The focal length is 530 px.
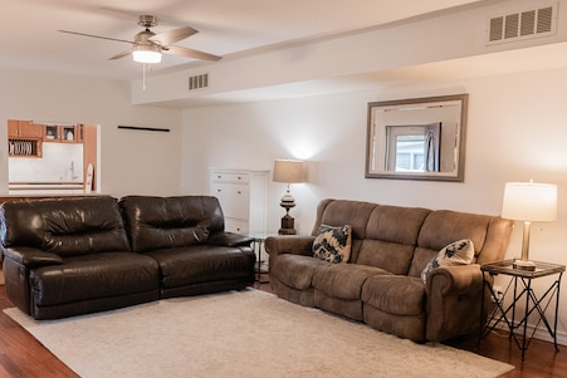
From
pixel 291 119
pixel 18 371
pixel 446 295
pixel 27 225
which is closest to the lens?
pixel 18 371

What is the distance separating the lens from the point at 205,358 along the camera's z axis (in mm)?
3449

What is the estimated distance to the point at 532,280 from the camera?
4.30 meters

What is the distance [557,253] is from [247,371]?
2.59 metres

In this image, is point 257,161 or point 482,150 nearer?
point 482,150

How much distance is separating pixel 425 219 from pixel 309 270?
110cm

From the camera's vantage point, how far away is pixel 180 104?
7.23 m

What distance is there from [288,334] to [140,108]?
179 inches

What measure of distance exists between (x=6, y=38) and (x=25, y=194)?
7.37ft

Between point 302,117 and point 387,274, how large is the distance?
2.36 meters

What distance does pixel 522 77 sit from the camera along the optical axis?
4388 mm

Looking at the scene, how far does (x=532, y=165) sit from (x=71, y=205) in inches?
158

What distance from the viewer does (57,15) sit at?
3.87m

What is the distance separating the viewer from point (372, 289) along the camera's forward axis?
4.12 m

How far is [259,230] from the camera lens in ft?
21.3

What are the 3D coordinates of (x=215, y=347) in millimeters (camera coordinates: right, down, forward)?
(-482, 1125, 3666)

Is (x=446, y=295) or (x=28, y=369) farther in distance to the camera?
(x=446, y=295)

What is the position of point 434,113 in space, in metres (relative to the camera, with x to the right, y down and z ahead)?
(1.35, -0.67, 4.94)

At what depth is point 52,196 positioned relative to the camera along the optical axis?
250 inches

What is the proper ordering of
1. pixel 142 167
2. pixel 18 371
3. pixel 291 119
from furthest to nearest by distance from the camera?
pixel 142 167 > pixel 291 119 > pixel 18 371

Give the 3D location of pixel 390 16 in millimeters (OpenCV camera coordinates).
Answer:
(753, -1225, 3914)

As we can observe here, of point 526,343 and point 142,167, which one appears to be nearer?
point 526,343

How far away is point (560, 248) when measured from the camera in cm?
421
